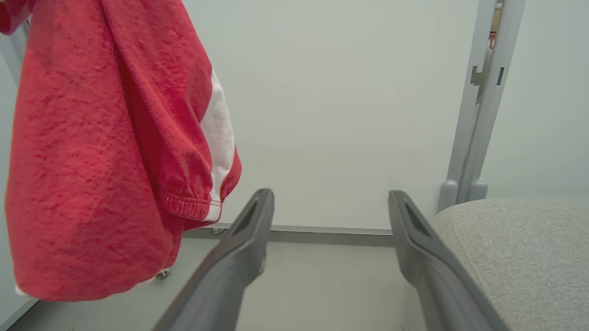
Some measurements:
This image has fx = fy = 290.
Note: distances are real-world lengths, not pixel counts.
Distance (the spot at (331, 161), the spot at (365, 266))	30.1 centimeters.
nearer the camera, the spot at (453, 211) or the spot at (276, 300)	The spot at (453, 211).
the spot at (552, 37) distance from viewpoint	50.6 centimeters.
distance camera to the spot at (365, 266)	74.8 centimeters.
measured distance the spot at (552, 37) to the spot at (577, 85)	11.9 centimeters.
the spot at (335, 95) z-depth	63.7 centimeters.
